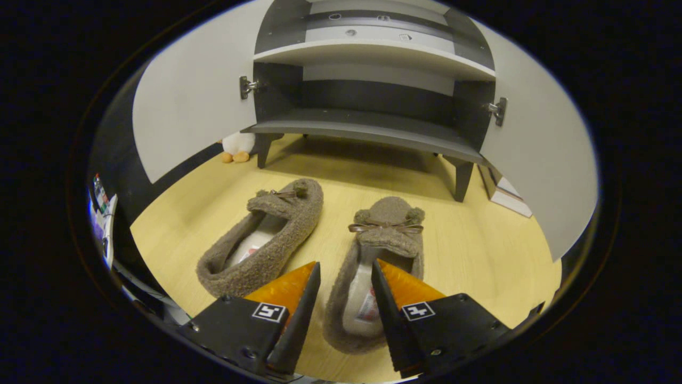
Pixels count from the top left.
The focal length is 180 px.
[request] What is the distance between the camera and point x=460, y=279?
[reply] Around 16.6 centimetres
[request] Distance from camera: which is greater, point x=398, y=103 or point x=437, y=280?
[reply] Point x=398, y=103
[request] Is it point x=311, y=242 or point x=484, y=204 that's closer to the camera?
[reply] Point x=311, y=242
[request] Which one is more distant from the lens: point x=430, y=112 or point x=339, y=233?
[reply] Point x=430, y=112
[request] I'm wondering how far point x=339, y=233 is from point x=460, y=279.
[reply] Around 19.8 centimetres
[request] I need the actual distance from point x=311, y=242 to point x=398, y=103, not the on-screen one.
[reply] Around 47.5 centimetres
